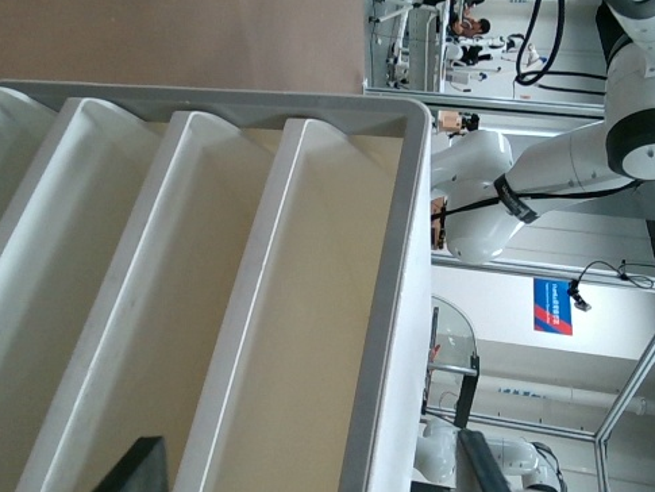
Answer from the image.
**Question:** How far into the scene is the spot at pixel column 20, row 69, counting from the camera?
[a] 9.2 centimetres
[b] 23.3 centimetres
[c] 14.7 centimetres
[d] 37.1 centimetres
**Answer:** [d]

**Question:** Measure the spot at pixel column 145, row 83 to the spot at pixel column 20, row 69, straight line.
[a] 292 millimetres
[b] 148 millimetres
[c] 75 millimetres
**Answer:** [b]

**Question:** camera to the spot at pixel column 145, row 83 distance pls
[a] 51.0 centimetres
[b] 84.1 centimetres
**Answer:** [a]

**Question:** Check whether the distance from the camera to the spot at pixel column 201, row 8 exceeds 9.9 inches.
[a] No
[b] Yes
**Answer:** [b]

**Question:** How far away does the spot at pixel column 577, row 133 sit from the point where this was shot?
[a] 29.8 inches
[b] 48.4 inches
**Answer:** [a]

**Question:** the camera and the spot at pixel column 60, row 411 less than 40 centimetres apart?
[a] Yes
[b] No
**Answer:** [a]

